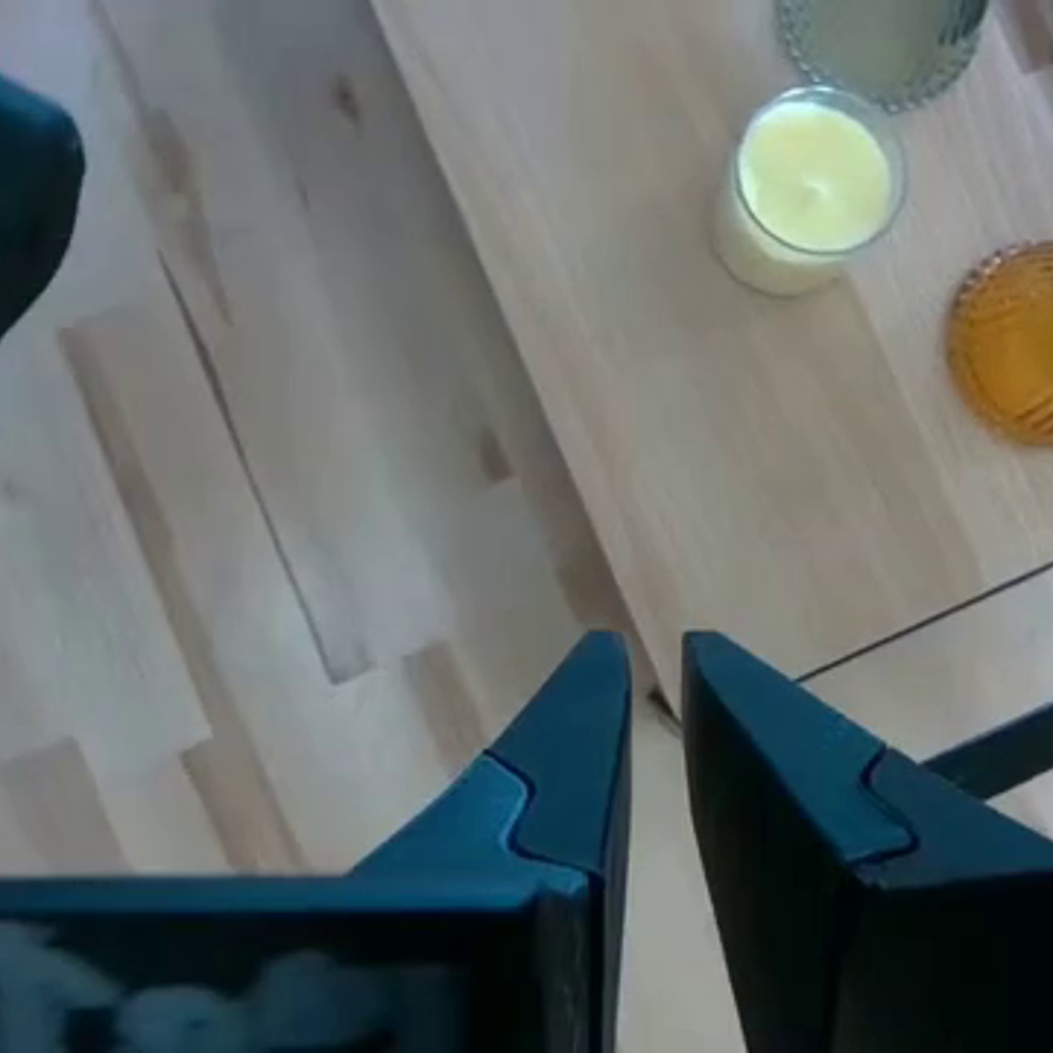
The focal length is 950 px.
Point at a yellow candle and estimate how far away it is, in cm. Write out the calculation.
Position in the image: (811, 188)
Edges: (761, 290), (856, 99)
Apparent size = √((856 - 761)² + (290 - 99)²) = 213 px
Real size ≈ 6.0 cm
Depth = focal length · real size / apparent size = 950 · 6.0 / 213 = 26.8 cm
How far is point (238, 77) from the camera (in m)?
0.349
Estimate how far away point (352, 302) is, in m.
0.345
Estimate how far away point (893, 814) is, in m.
0.065
